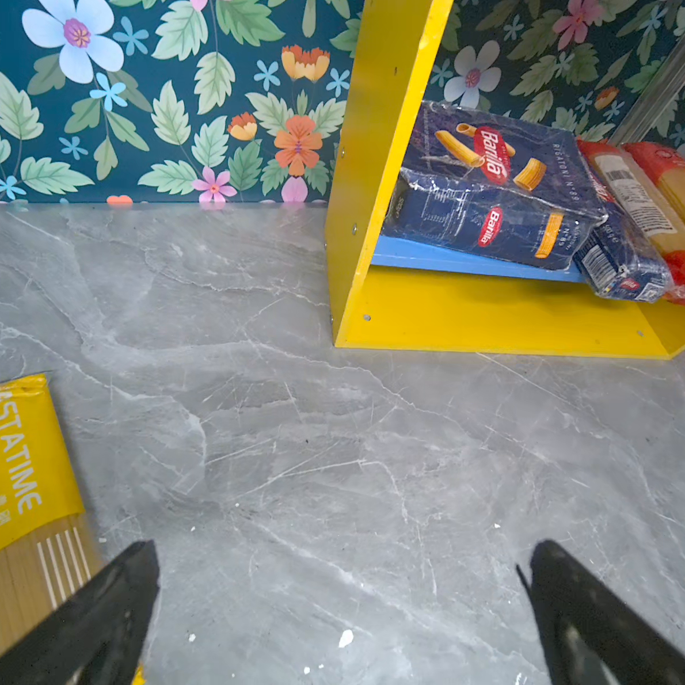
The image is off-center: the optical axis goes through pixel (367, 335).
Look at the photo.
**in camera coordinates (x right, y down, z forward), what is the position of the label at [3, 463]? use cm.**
(-27.4, 8.9, 30.7)

